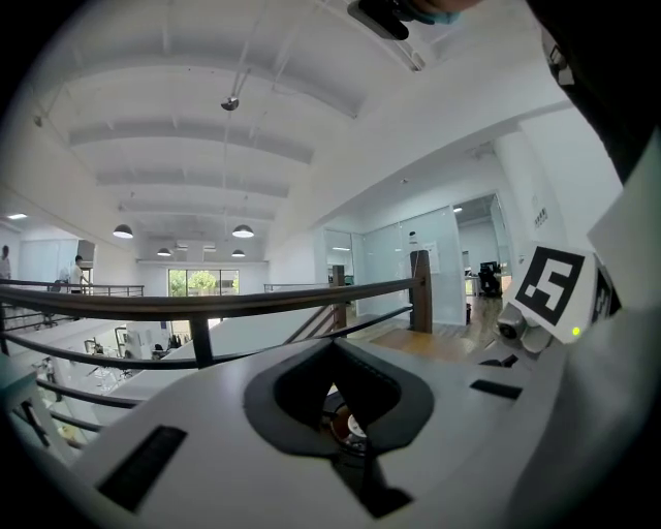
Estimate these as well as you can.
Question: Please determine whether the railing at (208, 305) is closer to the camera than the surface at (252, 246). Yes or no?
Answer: Yes.

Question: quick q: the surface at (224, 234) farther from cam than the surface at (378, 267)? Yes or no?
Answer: Yes.

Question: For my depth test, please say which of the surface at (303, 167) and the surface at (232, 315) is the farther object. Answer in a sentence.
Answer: Between the surface at (303, 167) and the surface at (232, 315), the more distant from the lens is the surface at (303, 167).

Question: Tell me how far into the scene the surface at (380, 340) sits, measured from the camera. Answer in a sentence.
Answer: Looking through the camera, the surface at (380, 340) is about 73 centimetres away.

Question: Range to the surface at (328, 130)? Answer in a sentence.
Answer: Seen from the camera, the surface at (328, 130) lies at a depth of 239 centimetres.

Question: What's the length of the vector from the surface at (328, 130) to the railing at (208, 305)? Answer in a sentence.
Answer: The distance of the surface at (328, 130) from the railing at (208, 305) is about 329 centimetres.

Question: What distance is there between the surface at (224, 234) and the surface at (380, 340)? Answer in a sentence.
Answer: The actual distance between the surface at (224, 234) and the surface at (380, 340) is close to 596 centimetres.

